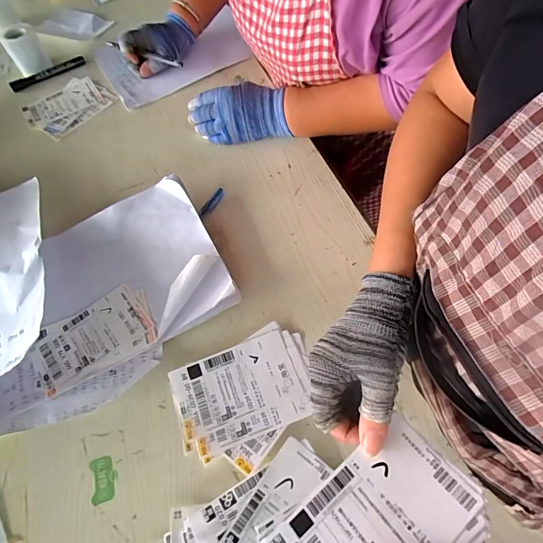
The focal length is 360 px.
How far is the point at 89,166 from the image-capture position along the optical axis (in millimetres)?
537

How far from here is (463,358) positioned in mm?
227

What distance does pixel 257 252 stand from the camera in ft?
1.529

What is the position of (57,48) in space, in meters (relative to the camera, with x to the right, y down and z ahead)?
(-0.391, -0.407, 0.654)

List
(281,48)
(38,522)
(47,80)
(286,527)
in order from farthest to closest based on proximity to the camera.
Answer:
1. (47,80)
2. (281,48)
3. (38,522)
4. (286,527)

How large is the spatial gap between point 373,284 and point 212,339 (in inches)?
8.05

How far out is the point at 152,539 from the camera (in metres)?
0.323

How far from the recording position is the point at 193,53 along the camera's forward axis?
0.637 metres

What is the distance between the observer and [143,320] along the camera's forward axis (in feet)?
1.368

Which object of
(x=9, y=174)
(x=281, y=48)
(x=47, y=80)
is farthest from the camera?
(x=47, y=80)

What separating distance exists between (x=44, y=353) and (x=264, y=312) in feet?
0.822

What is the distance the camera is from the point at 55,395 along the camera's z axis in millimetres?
375

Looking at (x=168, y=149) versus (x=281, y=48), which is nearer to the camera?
(x=281, y=48)

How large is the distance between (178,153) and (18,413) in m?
0.393

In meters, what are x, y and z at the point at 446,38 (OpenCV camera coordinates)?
(0.181, -0.242, 0.371)

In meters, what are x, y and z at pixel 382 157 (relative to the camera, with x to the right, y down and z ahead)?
(0.208, -0.213, 0.671)

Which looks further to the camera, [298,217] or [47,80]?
[47,80]

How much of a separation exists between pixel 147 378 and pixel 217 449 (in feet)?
0.345

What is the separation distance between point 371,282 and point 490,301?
0.092 m

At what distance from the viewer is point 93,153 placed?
0.554 metres

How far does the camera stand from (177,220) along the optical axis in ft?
1.557

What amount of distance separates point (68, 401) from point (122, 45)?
1.749 ft

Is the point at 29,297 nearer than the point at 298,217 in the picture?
Yes
